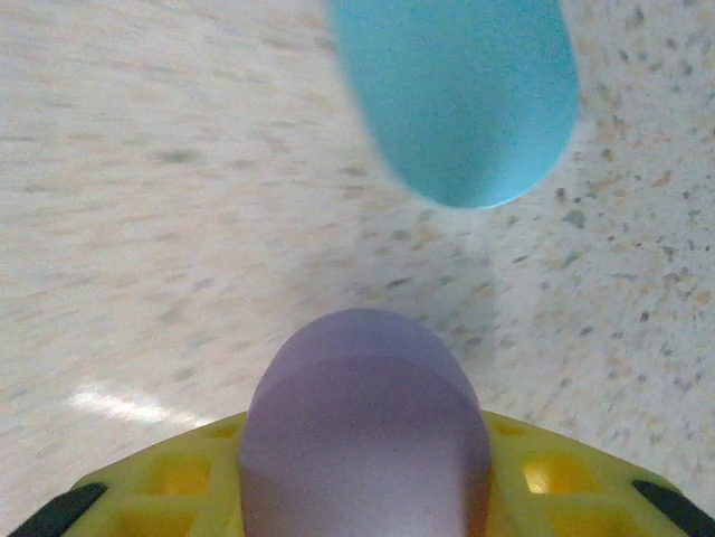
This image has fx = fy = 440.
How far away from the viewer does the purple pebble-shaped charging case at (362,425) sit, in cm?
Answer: about 6.3 cm
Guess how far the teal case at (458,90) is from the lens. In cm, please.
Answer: about 8.1 cm
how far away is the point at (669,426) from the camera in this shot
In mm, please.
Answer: about 117 mm
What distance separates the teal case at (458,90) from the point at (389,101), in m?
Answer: about 0.014 m
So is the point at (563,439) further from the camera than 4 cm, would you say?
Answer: yes
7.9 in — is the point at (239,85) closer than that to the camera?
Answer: yes
